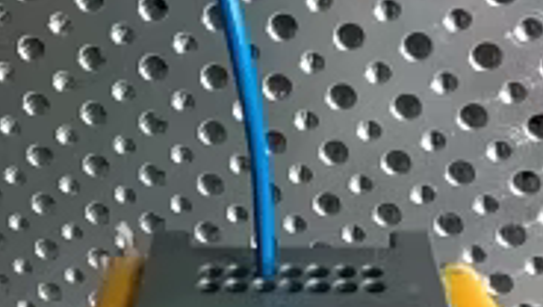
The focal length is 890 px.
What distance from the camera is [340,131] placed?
280 mm

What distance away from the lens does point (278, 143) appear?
0.292 m

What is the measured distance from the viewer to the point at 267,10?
26.4 centimetres

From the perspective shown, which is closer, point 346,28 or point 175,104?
point 346,28

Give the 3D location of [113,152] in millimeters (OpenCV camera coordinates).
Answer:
(-53, 0, 300)

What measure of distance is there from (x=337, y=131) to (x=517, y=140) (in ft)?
0.181

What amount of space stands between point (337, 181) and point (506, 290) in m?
0.070

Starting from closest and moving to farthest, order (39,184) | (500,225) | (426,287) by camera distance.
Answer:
1. (426,287)
2. (500,225)
3. (39,184)

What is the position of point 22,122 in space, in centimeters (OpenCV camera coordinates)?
(-8.4, -1.0, 30.1)

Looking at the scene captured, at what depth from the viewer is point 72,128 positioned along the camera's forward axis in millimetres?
302

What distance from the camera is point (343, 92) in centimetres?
27.7

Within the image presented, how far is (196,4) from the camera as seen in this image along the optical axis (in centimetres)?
26.7

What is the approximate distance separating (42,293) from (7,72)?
0.092 m

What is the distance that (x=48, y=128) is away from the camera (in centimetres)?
30.0

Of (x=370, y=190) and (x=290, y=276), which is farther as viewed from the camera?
(x=370, y=190)

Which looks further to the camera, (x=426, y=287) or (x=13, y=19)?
(x=13, y=19)

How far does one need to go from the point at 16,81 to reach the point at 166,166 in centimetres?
5.6

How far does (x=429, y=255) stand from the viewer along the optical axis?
0.123 metres

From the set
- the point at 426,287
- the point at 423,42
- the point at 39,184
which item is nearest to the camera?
the point at 426,287

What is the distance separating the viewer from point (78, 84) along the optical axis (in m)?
0.289

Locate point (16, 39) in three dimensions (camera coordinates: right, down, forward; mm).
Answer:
(-81, -36, 285)

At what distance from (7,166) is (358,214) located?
0.405 feet

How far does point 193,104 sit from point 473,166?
0.300 ft
